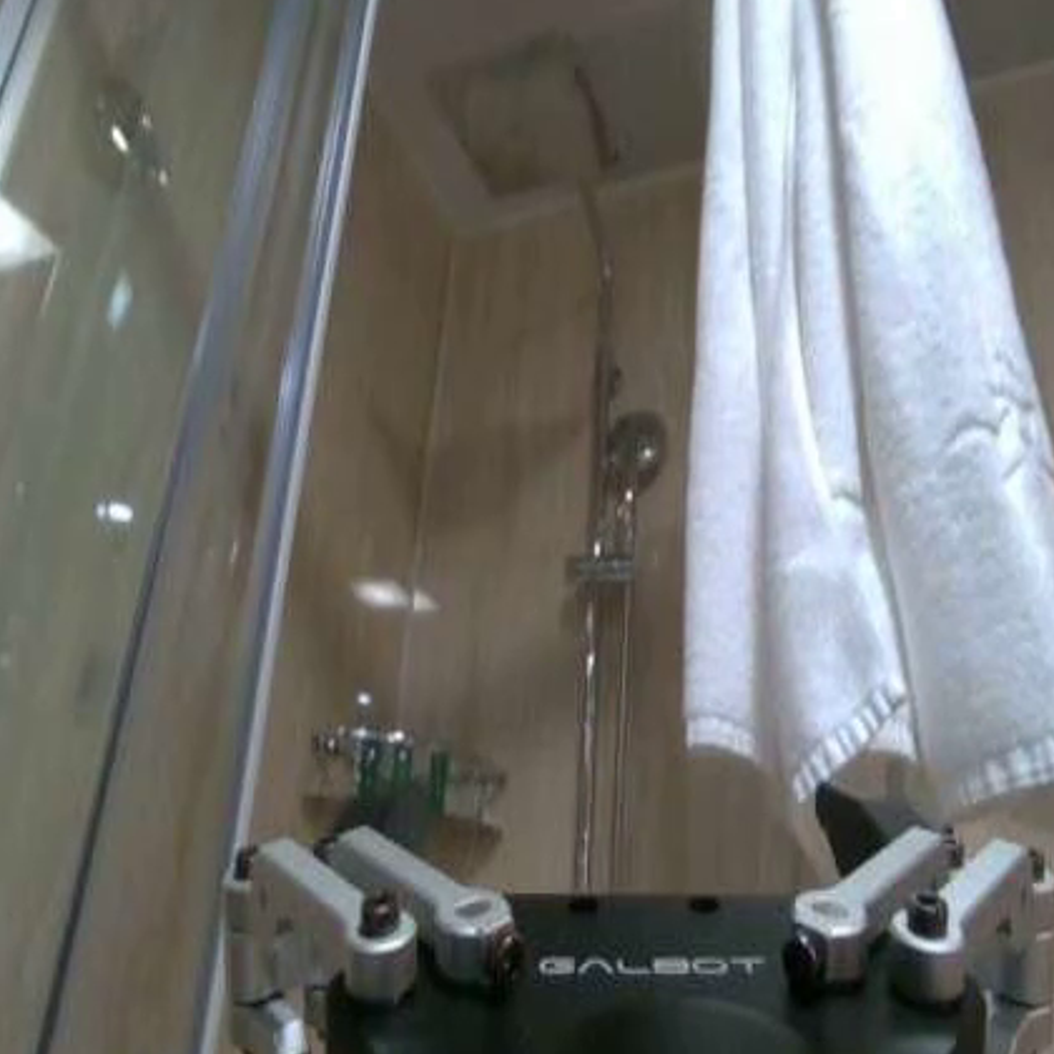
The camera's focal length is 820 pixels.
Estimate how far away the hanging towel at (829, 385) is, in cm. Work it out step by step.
Actual size ≈ 22.2 cm
Opposite edges: (692, 411), (1025, 348)
Apparent size = √((1025 − 692)² + (411 − 348)²) = 339 px
Distance = focal length × actual size ÷ apparent size = 820 × 22.2 ÷ 339 = 53.7 cm
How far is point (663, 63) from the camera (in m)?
1.25
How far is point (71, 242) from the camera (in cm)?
80.9
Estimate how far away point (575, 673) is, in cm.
123.5
